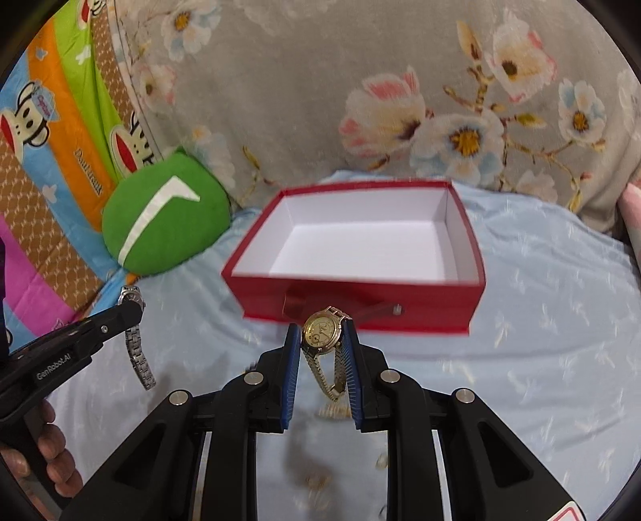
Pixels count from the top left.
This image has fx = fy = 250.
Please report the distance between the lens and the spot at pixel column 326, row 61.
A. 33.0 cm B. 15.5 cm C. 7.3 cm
A. 33.0 cm
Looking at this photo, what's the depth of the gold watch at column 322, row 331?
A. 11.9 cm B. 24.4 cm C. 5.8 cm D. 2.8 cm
A. 11.9 cm
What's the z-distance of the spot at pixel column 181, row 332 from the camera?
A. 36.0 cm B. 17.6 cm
A. 36.0 cm
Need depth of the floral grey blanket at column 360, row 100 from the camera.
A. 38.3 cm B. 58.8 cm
A. 38.3 cm
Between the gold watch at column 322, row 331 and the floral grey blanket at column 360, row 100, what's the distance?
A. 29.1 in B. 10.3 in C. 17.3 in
C. 17.3 in
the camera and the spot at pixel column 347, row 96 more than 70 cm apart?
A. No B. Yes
A. No
